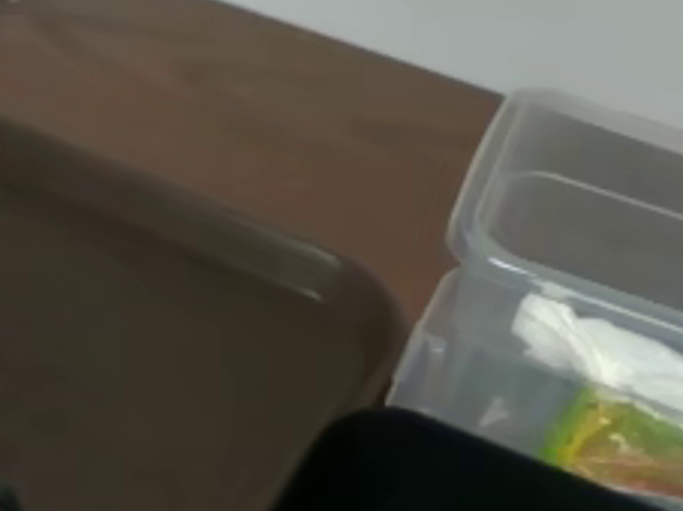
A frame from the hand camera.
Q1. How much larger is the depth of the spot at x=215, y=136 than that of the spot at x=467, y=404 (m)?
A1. approx. 0.186 m

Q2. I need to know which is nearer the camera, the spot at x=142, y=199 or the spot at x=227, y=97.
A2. the spot at x=142, y=199

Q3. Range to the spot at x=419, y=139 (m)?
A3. approx. 0.547 m

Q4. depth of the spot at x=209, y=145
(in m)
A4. approx. 0.499 m

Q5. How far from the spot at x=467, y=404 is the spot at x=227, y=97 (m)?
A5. approx. 0.280 m

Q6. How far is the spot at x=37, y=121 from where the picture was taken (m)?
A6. approx. 0.487 m

